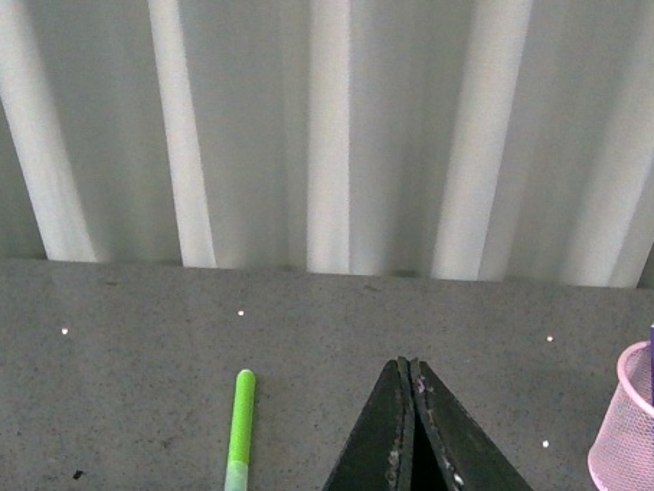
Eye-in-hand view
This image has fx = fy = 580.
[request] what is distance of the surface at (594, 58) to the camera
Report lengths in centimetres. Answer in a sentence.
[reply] Its depth is about 55.8 cm.
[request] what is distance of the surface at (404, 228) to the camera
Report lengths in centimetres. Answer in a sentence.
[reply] Its depth is about 66.2 cm.
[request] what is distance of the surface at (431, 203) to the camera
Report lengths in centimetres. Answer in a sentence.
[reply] Its depth is about 64.5 cm.
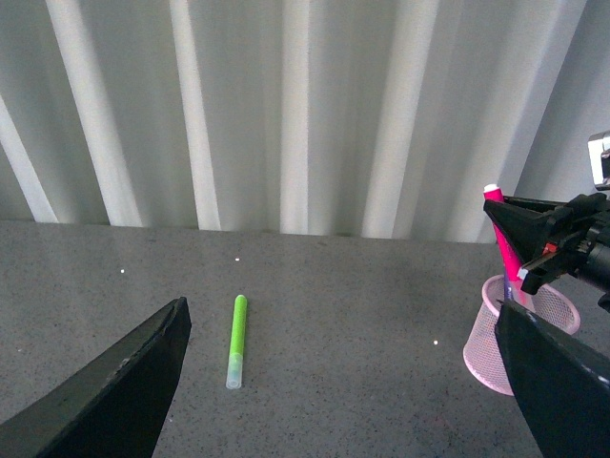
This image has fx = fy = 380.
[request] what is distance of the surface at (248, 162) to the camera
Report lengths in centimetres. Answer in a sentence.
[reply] Its depth is about 63.1 cm.
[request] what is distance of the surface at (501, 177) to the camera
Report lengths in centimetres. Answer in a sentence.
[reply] Its depth is about 59.8 cm.
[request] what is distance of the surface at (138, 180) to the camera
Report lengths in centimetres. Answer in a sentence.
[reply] Its depth is about 63.2 cm.
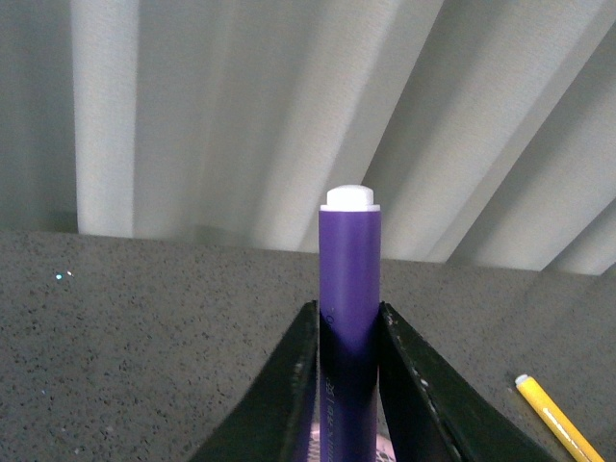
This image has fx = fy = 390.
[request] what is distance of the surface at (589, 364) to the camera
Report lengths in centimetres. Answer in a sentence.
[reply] Its depth is about 40.6 cm.
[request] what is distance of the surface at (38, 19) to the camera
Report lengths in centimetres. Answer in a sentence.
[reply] Its depth is about 25.1 cm.
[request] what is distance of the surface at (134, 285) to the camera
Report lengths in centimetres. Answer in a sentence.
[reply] Its depth is about 29.5 cm.
